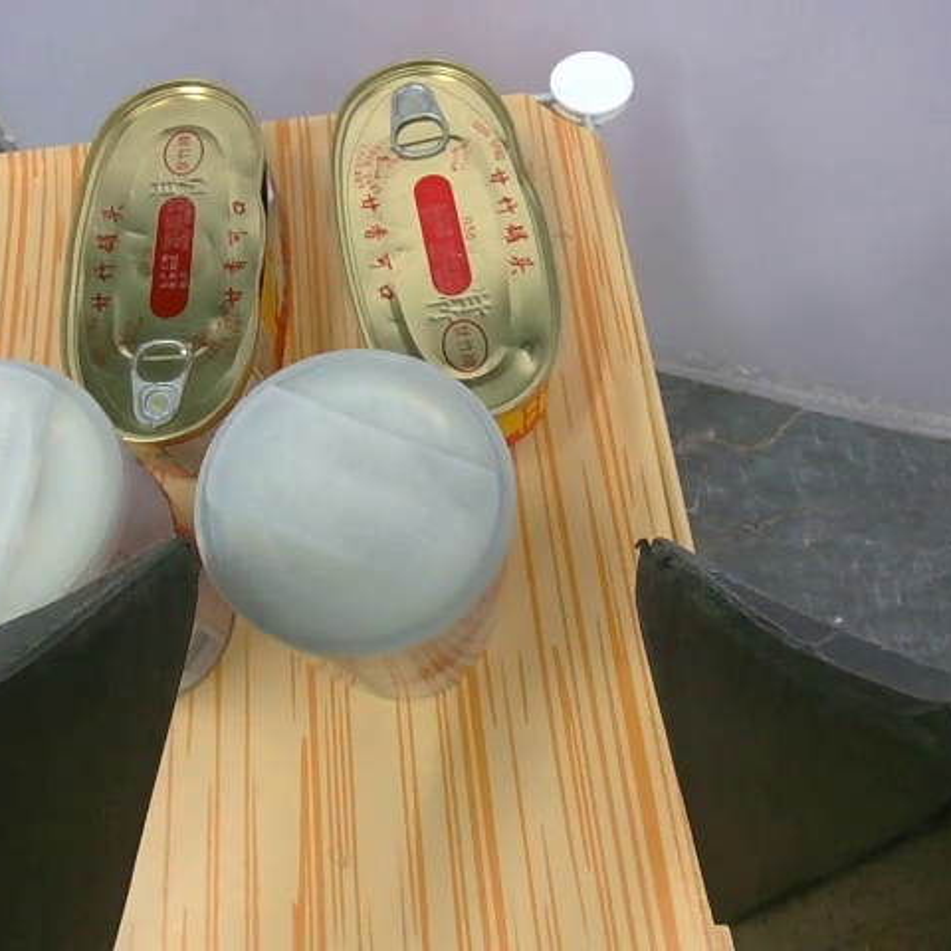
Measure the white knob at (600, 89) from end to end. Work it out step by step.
Real size ≈ 3.4 cm
Opposite edges: (551, 89), (633, 89)
Size in pixels = 633 - 551 = 82 px
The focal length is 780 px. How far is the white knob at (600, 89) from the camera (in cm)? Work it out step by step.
Distance from the camera = focal length · real size / size in pixels = 780 · 3.4 / 82 = 32.3 cm
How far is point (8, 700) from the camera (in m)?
0.08
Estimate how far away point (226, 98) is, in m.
0.29
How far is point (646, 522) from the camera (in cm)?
26.5
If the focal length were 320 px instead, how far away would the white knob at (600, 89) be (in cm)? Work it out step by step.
Distance from the camera = focal length · real size / size in pixels = 320 · 3.4 / 82 = 13.3 cm
